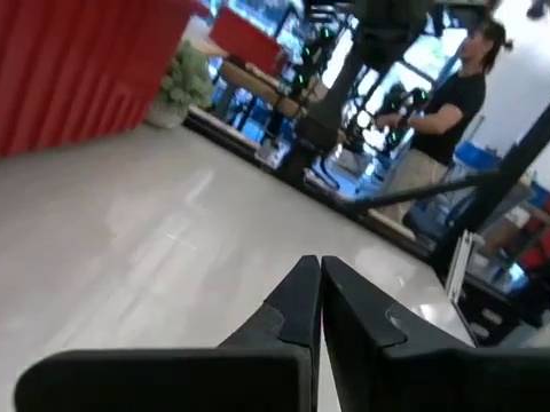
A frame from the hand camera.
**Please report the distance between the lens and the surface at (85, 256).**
Somewhere near 12.1 inches.

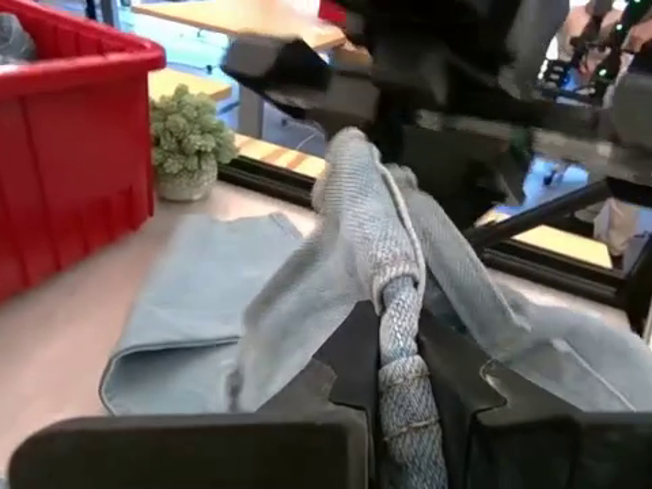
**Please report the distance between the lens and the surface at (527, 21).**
Somewhere near 5.6 inches.

